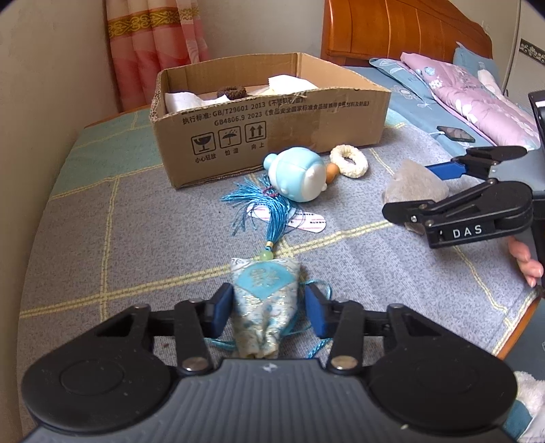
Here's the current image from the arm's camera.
**Depth comparison between pixel (127,207) and pixel (107,277): which is farther? Tell me briefly.**
Pixel (127,207), by depth.

**Tell me the distance between pixel (107,277) and pixel (127,207). Answer in millimetres. Tell me briefly.**
Around 77 mm, point to point.

**Is pixel (235,214) at a shallower depth than pixel (308,330)?**
no

**Quick check: how far is pixel (156,87) from pixel (235,214) in millimetres? Tell me briefly.**
~203 mm

